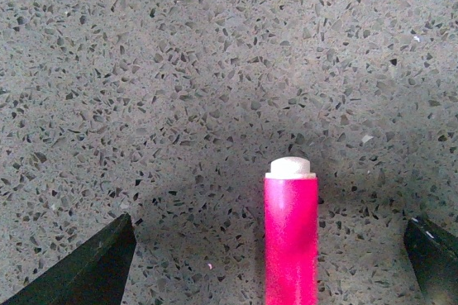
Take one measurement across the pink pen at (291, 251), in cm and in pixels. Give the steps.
Physical size ≈ 1.4 cm
Edge pixels: (265, 251), (317, 251)
Size in pixels = 317 - 265 = 52 px
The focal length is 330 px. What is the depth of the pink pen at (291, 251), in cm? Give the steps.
Depth = focal length × physical size / size in pixels = 330 × 1.4 / 52 = 8.9 cm
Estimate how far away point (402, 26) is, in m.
0.10
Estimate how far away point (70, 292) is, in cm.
7.0
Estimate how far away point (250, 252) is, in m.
0.10
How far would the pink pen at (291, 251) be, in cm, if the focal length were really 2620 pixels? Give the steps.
Depth = focal length × physical size / size in pixels = 2620 × 1.4 / 52 = 70.5 cm
